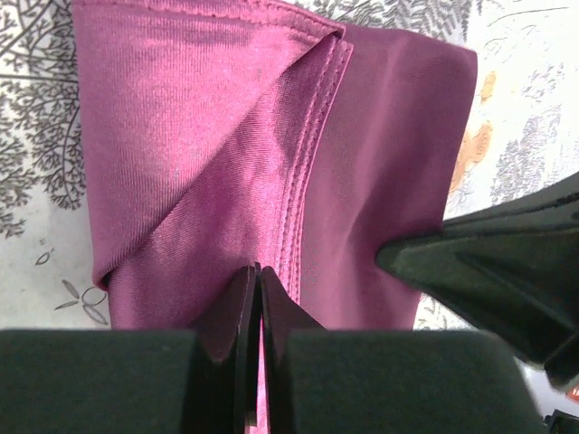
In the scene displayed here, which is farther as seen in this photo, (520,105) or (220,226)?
(520,105)

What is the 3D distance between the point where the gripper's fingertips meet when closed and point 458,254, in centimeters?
8.7

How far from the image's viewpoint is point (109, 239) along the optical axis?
0.10 m

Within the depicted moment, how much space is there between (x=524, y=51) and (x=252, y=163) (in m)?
0.26

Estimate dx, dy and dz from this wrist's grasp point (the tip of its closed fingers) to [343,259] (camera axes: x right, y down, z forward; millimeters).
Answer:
(37, 0, 36)

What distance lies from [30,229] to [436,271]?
15.6 cm

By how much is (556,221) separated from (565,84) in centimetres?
30.9

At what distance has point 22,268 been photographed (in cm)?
9.6

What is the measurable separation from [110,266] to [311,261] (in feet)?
0.29

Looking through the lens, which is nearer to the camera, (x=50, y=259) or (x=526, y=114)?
(x=50, y=259)

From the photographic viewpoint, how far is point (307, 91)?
0.449 feet

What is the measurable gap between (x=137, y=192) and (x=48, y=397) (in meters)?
0.08

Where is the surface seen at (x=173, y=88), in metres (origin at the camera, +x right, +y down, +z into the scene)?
(-0.030, -0.033, 0.099)

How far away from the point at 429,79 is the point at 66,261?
5.77 inches

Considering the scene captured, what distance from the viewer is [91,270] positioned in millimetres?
106

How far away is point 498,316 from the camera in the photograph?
0.17 m

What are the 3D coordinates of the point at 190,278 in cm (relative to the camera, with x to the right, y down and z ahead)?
(-3.2, 2.0, 12.4)

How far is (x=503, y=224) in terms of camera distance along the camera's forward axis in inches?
6.33

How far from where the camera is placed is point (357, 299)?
196 millimetres

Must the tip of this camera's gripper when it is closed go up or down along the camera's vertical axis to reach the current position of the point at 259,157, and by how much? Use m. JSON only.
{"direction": "up", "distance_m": 0.041}

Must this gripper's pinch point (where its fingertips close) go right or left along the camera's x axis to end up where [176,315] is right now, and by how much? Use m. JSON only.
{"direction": "left", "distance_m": 0.024}

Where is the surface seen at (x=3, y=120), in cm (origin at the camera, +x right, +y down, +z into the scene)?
(-6.6, -2.2, 8.5)

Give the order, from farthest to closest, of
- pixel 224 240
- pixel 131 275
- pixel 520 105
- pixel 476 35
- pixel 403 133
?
1. pixel 520 105
2. pixel 476 35
3. pixel 403 133
4. pixel 224 240
5. pixel 131 275

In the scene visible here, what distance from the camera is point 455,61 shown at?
0.16 metres

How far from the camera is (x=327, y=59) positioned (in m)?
0.13

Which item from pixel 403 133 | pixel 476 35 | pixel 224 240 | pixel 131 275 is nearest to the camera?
pixel 131 275

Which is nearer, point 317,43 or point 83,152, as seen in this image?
point 83,152
